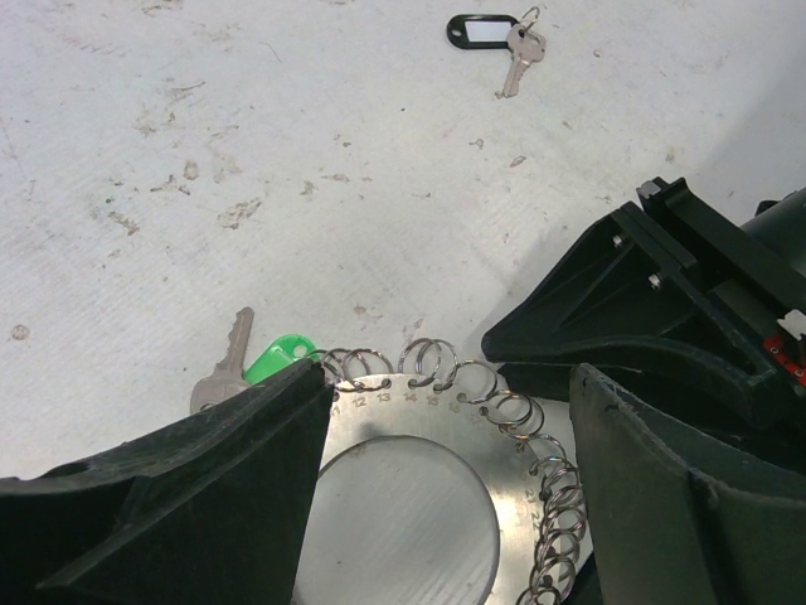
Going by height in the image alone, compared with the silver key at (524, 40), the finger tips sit lower.
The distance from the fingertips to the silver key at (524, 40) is 0.258 metres.
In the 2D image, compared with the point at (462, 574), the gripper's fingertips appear higher.
